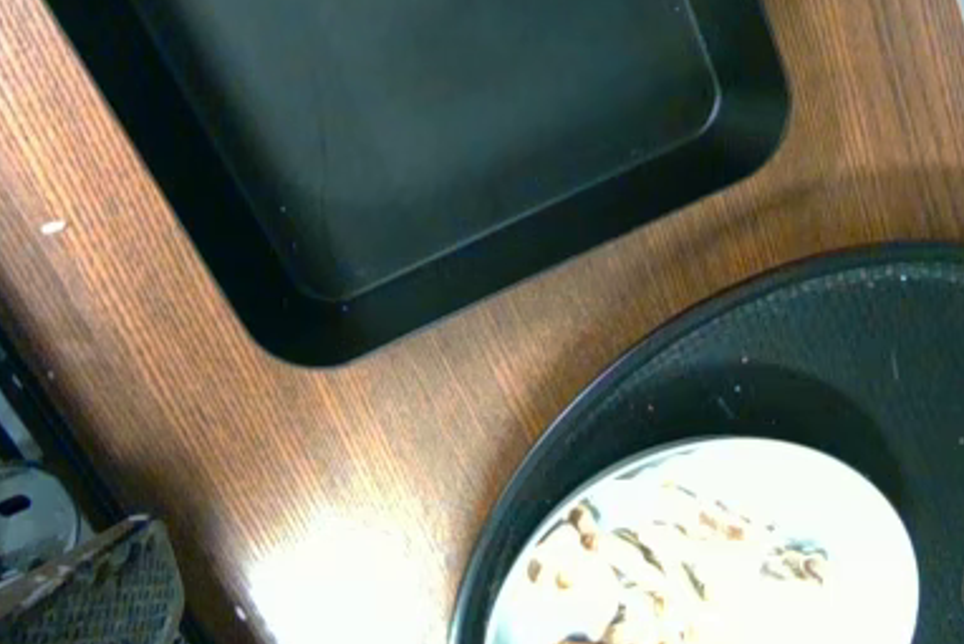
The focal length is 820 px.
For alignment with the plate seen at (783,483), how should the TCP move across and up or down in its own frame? right by 0.085 meters, then down by 0.157 meters
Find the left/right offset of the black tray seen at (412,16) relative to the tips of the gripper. left by 0.056 meters
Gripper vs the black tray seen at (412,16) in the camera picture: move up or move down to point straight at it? up
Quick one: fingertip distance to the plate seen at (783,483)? 0.265 meters
